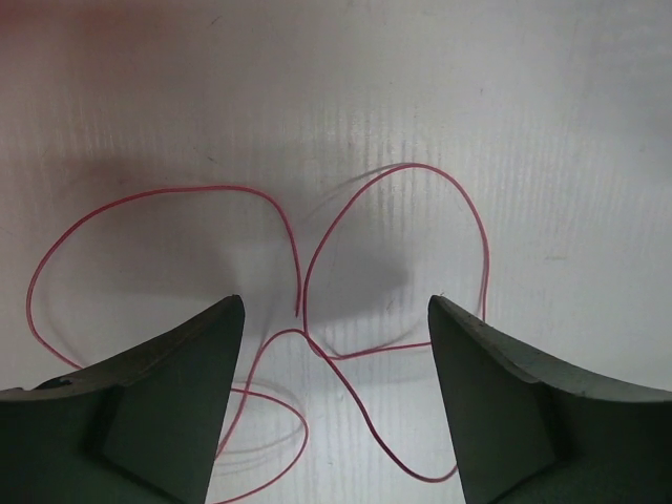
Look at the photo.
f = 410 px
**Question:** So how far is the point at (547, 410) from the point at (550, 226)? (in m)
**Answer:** roughly 0.119 m

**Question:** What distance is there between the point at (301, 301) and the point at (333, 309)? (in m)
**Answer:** roughly 0.013 m

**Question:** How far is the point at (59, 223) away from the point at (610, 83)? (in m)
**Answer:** roughly 0.205 m

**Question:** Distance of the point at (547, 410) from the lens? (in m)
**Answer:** roughly 0.065 m

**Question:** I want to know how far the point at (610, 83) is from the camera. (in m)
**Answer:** roughly 0.148 m

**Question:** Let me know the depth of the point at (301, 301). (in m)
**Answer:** roughly 0.157 m

